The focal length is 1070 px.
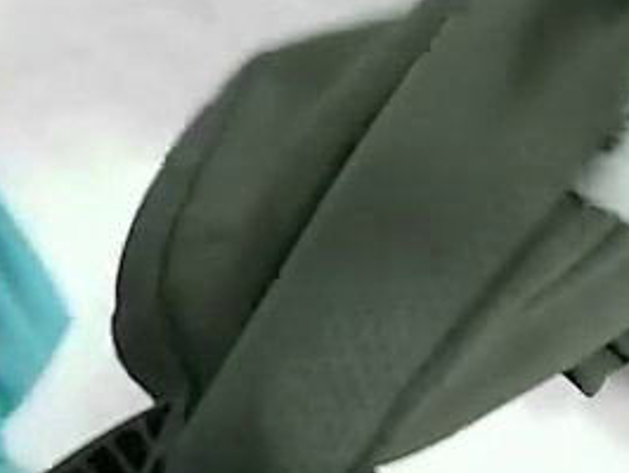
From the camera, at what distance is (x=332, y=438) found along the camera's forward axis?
0.110 metres

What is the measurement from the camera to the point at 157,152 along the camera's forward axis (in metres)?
0.242

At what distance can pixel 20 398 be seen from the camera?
251mm

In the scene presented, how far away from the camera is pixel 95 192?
0.805ft

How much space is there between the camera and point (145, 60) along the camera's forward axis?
23.7 cm

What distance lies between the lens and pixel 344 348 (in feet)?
0.363

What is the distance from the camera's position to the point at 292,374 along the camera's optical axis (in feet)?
0.366

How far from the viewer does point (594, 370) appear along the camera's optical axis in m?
0.230

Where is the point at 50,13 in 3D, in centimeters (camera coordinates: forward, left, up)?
(23.6, 5.8, 4.9)

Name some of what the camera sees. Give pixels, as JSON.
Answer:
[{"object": "dark green shirt", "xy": [469, 209]}]

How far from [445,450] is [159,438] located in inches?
5.65

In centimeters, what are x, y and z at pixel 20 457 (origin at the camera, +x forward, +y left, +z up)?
(26.4, 7.4, -5.5)
